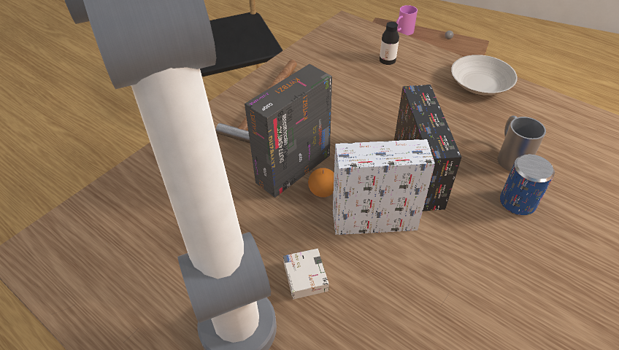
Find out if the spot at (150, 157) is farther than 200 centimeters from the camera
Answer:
No
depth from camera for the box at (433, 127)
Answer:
About 94.0 centimeters
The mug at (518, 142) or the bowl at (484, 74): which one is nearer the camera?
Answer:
The mug
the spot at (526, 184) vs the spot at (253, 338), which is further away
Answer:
The spot at (526, 184)
